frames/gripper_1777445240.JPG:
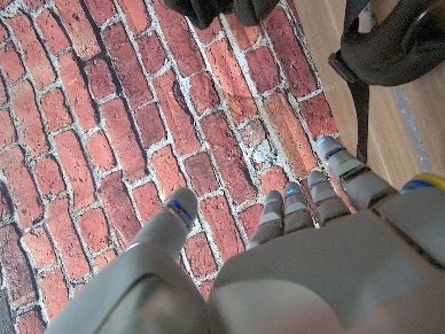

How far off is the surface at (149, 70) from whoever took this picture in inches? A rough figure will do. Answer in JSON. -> {"result_in": 24}
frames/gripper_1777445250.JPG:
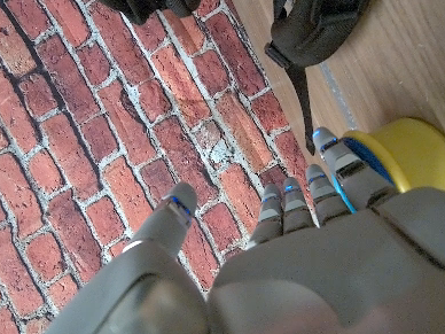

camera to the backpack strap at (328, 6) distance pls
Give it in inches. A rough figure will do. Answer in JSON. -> {"result_in": 6}
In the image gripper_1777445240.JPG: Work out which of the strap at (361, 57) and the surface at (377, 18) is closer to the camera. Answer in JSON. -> {"result": "strap at (361, 57)"}
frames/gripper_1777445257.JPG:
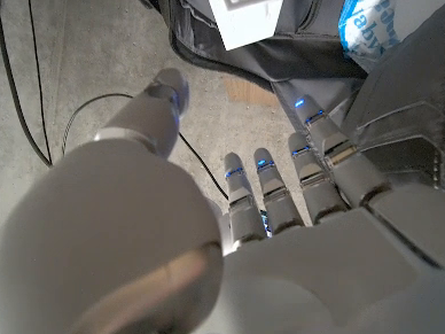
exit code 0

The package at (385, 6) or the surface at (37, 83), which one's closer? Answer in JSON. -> {"result": "package at (385, 6)"}
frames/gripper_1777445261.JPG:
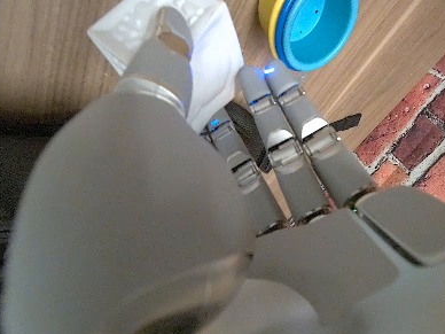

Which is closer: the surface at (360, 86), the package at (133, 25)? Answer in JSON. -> {"result": "package at (133, 25)"}
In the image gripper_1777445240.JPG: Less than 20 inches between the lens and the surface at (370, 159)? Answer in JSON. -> {"result": true}
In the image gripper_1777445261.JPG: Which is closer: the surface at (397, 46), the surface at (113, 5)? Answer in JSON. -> {"result": "surface at (113, 5)"}
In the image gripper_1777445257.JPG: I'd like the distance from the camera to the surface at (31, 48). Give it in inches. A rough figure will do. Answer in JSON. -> {"result_in": 38}
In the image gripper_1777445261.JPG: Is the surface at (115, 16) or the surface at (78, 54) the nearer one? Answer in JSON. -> {"result": "surface at (115, 16)"}
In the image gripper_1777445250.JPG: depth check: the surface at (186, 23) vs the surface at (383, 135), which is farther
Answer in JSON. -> {"result": "surface at (186, 23)"}
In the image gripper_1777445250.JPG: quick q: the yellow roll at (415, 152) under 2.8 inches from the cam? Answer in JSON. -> {"result": false}
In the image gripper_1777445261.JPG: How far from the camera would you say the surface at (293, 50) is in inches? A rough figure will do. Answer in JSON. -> {"result_in": 10}
